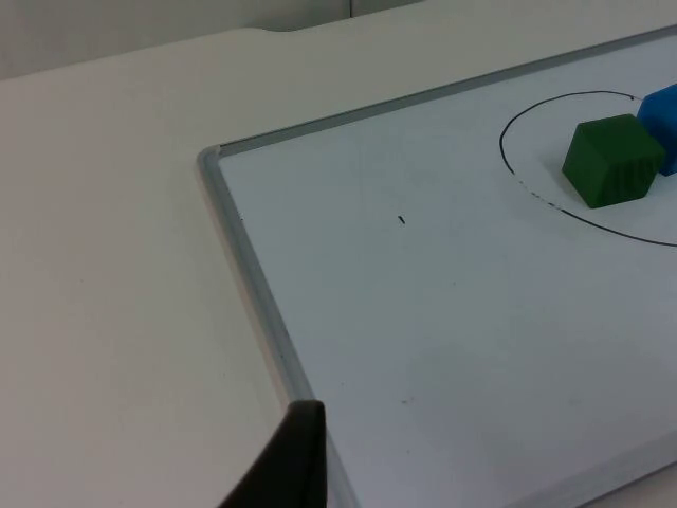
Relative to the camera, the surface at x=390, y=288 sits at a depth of 0.48 m.
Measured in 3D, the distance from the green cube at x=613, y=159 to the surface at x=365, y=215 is 0.19 m.
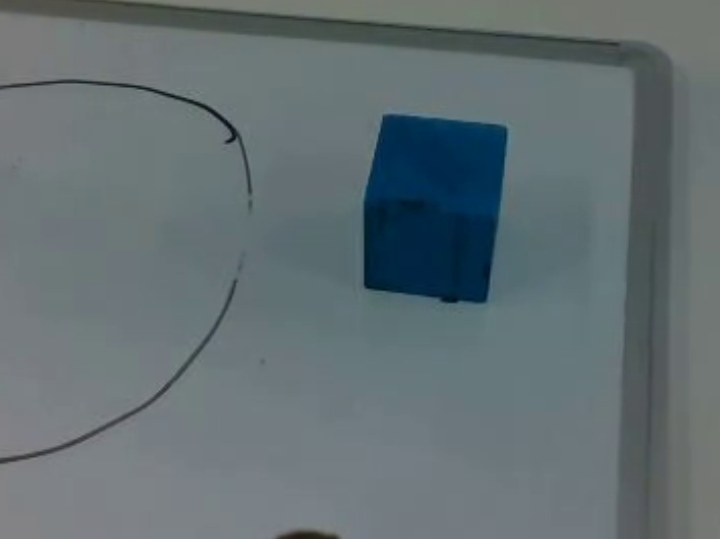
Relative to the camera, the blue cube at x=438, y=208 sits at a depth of 0.45 m.
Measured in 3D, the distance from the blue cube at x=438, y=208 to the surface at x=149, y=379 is 0.13 m.
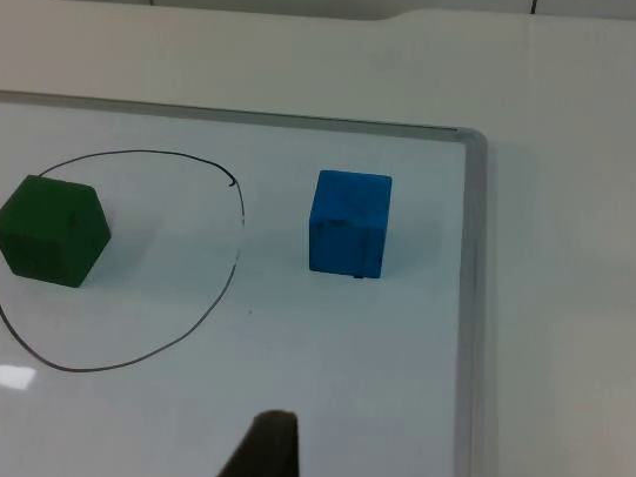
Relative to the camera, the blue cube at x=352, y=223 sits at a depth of 0.45 m.
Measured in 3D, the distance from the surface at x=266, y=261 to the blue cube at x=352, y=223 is 0.08 m.
